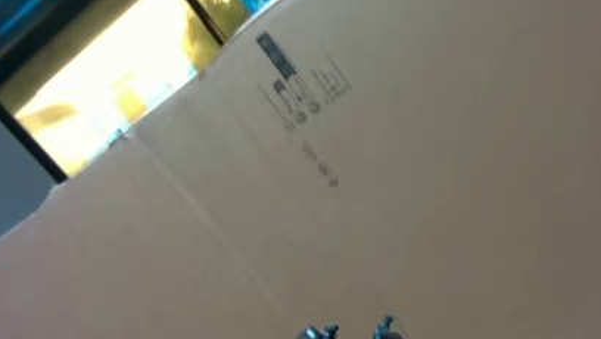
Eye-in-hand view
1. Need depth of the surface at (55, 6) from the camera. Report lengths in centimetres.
268.2 centimetres
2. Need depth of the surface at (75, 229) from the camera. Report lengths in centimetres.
78.3 centimetres
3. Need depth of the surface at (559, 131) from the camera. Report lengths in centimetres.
59.8 centimetres
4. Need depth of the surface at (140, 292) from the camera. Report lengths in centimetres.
79.6 centimetres
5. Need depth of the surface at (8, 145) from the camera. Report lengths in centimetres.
282.9 centimetres
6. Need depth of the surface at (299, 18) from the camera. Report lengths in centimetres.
62.2 centimetres
